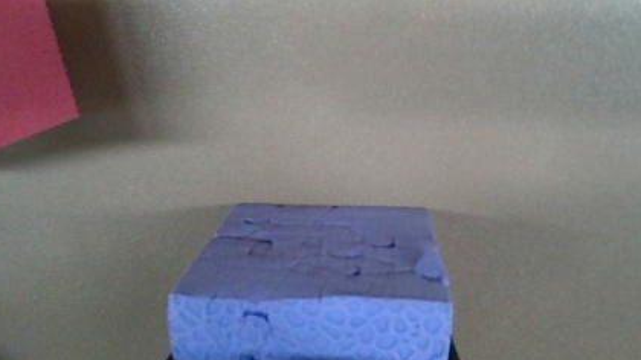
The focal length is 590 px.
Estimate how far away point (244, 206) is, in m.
0.177
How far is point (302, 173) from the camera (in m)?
0.177
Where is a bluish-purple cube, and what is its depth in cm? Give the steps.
Pixel: (312, 313)
Edges: (174, 357), (446, 357)
Size in the image = 446 - 174 = 272 px
Real size ~ 5.8 cm
Depth = focal length * real size / size in the image = 590 * 5.8 / 272 = 12.6 cm
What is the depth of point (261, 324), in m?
0.122
